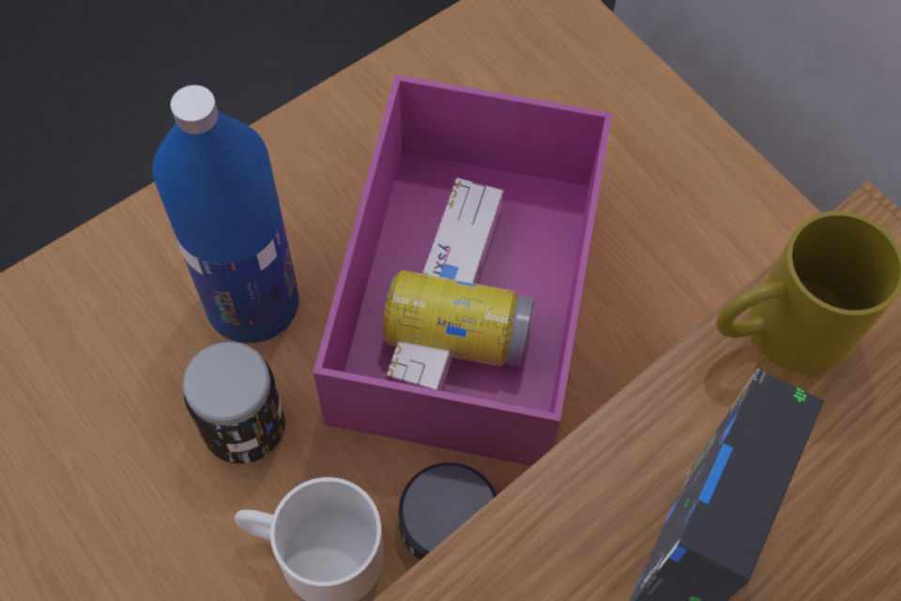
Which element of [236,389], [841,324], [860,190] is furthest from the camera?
[236,389]

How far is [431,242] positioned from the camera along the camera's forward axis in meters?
1.11

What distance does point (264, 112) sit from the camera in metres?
2.03

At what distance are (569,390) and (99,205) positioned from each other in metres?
1.15

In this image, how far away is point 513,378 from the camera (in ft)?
3.45

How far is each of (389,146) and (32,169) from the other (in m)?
1.12

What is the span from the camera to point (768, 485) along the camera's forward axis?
542 mm

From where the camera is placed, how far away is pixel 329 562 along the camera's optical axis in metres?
0.97

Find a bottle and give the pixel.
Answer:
(226, 219)

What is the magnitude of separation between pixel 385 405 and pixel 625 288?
0.28m

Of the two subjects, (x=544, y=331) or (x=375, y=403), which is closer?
(x=375, y=403)

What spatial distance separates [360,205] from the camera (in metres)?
0.99

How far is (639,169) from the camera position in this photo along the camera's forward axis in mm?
1159

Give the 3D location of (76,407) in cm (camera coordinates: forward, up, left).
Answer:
(103.5, -9.5, 33.4)

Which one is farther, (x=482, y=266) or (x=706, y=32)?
(x=706, y=32)

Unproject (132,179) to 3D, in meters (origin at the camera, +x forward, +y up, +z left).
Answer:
(1.965, 0.204, 0.538)

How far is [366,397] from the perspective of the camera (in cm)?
95.1

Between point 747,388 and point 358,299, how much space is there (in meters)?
0.54
